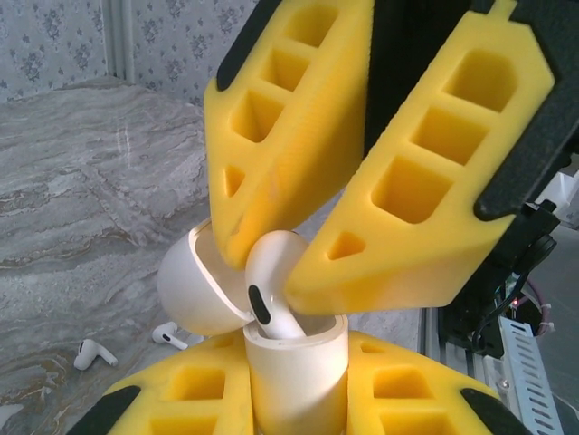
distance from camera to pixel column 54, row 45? 65.2 centimetres
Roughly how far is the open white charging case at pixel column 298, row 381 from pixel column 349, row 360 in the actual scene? 1.4 centimetres
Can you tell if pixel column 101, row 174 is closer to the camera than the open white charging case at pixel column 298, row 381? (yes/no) no
